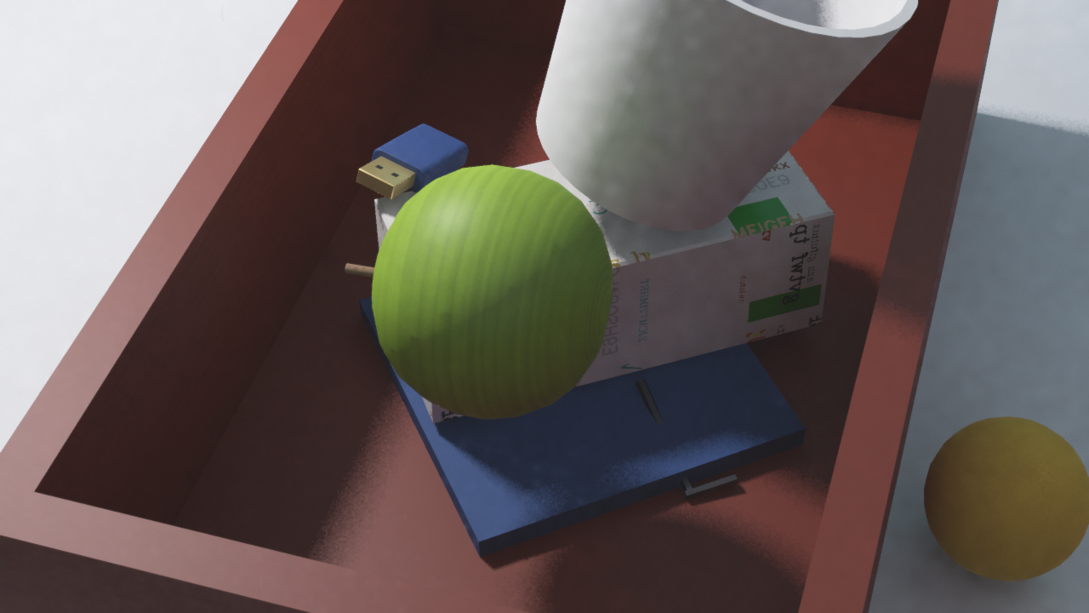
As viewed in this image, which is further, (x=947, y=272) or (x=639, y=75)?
(x=947, y=272)

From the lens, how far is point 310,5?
0.547 meters

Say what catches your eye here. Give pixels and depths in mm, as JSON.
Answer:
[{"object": "ball", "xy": [1007, 498], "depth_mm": 460}]

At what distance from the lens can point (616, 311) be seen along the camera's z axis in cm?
50.9

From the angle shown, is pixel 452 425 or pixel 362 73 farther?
pixel 362 73

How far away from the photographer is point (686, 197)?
0.483 m

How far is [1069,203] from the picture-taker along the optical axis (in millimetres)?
591

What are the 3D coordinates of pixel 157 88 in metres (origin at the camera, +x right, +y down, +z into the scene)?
(-0.135, -0.076, 0.640)

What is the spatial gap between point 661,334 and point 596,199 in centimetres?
5.2

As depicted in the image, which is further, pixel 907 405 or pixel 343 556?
pixel 343 556

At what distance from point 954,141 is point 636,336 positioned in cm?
10.2

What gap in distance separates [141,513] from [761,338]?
0.183m

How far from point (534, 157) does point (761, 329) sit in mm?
113

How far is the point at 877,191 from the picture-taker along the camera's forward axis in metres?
0.592

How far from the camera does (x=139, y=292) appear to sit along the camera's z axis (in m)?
0.464

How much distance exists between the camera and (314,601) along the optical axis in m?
0.397

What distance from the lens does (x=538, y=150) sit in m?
0.609

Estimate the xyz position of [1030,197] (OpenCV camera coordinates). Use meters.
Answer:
(0.157, -0.035, 0.594)
